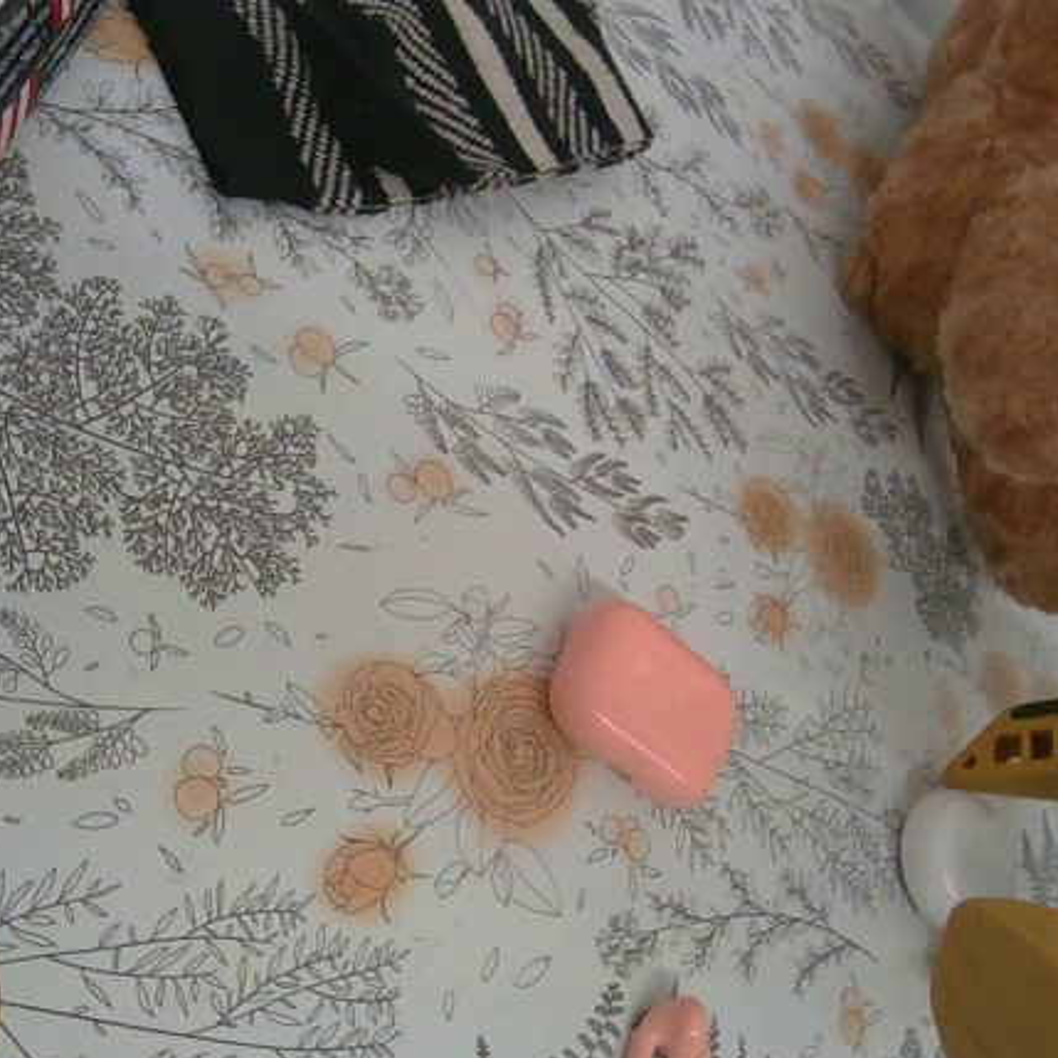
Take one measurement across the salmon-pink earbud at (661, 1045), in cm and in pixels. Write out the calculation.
Physical span ≈ 2.3 cm
Edge pixels: (625, 1045), (711, 1045)
Span in pixels = 711 - 625 = 86 px
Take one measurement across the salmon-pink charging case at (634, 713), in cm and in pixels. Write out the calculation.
Physical span ≈ 4.3 cm
Edge pixels: (603, 761), (683, 639)
Span in pixels = sqrt((683 - 603)^2 + (761 - 639)^2) = 146 px
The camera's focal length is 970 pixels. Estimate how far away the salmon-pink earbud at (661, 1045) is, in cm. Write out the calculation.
Distance = focal length * physical span / span in pixels = 970 * 2.3 / 86 = 25.9 cm
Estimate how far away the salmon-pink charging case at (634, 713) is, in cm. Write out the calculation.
Distance = focal length * physical span / span in pixels = 970 * 4.3 / 146 = 28.6 cm
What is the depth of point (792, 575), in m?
0.346
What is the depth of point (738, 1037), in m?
0.286
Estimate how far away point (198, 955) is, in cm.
20.9
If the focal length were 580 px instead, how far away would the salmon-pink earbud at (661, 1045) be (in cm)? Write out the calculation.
Distance = focal length * physical span / span in pixels = 580 * 2.3 / 86 = 15.5 cm
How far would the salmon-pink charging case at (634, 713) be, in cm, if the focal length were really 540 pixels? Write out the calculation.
Distance = focal length * physical span / span in pixels = 540 * 4.3 / 146 = 15.9 cm
